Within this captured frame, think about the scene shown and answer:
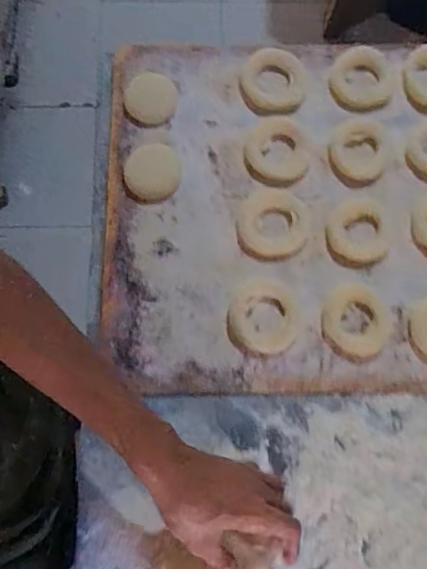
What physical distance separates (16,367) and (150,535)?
0.22 metres

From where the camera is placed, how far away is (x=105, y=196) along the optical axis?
61.8 cm

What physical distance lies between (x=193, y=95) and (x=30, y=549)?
0.53 m

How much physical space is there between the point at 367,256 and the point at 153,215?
0.24m

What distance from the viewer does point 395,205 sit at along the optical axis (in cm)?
60.6

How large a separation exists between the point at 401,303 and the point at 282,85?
295 millimetres

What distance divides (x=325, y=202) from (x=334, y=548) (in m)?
0.36

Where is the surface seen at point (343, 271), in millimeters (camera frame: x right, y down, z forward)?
(142, -14, 586)

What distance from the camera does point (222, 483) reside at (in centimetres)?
42.4

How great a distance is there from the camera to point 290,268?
587mm

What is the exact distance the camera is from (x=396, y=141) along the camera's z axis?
0.62 meters

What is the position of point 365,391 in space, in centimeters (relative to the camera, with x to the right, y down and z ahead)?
(16.0, 11.3, 55.9)

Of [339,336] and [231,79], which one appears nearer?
[339,336]

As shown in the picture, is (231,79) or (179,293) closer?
(179,293)

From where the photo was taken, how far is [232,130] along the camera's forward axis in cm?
63.7

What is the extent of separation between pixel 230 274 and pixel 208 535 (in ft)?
0.87

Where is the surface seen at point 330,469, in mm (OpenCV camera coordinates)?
(118, 187, 539)

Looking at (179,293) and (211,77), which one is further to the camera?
(211,77)

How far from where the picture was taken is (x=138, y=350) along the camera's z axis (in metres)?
0.57

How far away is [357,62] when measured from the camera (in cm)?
64.6

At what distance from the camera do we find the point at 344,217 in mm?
599
